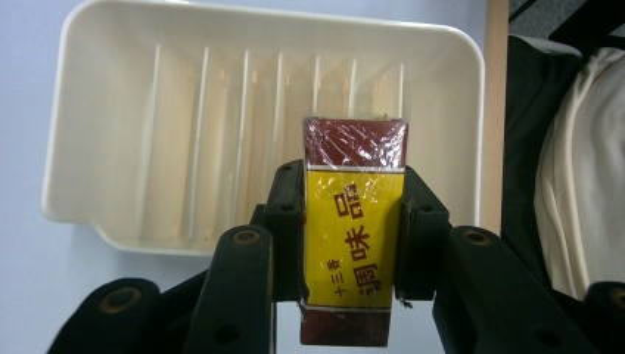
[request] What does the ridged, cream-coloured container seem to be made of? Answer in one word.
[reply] Plastic
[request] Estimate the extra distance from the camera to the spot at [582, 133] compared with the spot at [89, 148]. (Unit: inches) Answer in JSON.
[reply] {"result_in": 4.8}
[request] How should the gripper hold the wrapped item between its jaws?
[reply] Gently but firmly, without crushing it.
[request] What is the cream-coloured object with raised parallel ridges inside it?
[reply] It is a shallow tray.
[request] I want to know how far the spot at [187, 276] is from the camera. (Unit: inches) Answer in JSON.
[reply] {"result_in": 9.9}
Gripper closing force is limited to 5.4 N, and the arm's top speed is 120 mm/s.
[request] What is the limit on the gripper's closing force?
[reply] 5.4 N
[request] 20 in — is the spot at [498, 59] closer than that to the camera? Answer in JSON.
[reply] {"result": true}
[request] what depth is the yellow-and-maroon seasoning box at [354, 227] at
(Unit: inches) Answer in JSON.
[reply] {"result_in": 3.4}
